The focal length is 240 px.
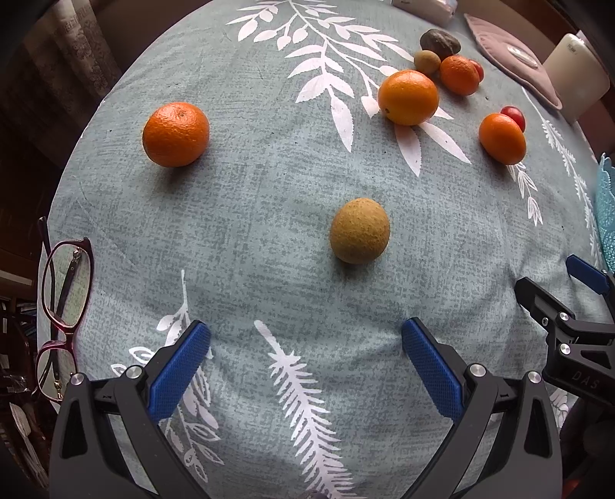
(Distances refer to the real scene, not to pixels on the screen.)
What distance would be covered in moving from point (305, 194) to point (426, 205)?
64 mm

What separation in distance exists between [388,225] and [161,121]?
11.7 centimetres

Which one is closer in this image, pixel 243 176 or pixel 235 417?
pixel 235 417

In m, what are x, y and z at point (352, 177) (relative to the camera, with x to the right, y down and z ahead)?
(0.024, -0.039, 0.114)

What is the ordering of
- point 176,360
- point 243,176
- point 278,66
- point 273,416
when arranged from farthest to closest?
point 278,66
point 243,176
point 273,416
point 176,360

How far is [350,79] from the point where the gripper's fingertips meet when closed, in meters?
0.16

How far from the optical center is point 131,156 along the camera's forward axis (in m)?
0.11

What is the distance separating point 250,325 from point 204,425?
0.06 meters

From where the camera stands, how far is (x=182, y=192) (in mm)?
110

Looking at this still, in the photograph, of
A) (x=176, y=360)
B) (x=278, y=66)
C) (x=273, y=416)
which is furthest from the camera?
(x=278, y=66)

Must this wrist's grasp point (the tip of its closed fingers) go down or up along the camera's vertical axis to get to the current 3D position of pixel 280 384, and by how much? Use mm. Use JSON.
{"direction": "down", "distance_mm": 25}

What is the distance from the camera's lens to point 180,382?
68 millimetres

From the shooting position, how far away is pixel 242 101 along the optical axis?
126mm

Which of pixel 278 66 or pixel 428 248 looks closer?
pixel 428 248

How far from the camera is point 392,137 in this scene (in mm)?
120

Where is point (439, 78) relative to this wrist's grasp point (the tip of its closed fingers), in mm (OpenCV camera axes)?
(122, -195, 14)

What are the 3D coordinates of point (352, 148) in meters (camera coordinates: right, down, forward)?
(0.026, -0.057, 0.119)

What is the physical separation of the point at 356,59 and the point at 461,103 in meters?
0.10

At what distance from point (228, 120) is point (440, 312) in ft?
0.52

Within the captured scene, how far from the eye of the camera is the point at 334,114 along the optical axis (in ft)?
0.40

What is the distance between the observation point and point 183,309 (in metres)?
0.10

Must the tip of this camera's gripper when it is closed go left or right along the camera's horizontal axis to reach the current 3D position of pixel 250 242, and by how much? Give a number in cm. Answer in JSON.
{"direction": "left", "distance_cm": 2.4}

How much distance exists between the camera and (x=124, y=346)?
9.1 cm

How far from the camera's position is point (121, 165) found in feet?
0.36

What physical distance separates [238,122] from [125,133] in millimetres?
94

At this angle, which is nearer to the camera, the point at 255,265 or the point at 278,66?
the point at 255,265

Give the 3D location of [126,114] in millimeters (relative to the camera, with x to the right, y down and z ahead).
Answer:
(-147, -114, 126)
